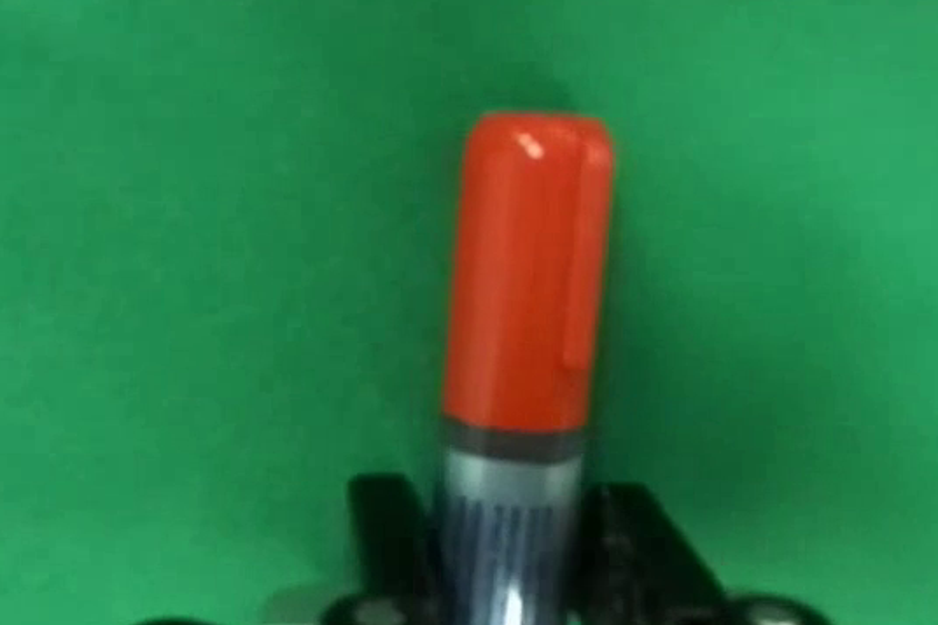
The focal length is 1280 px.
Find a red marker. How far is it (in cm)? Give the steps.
Location: (541, 154)
Edges: (445, 430), (583, 442)
Apparent size = √((583 - 445)² + (442 - 430)²) = 139 px
Real size ≈ 1.7 cm
Distance = focal length · real size / apparent size = 1280 · 1.7 / 139 = 15.7 cm
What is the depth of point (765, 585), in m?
0.179
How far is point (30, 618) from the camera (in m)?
0.175
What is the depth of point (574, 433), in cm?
15.6
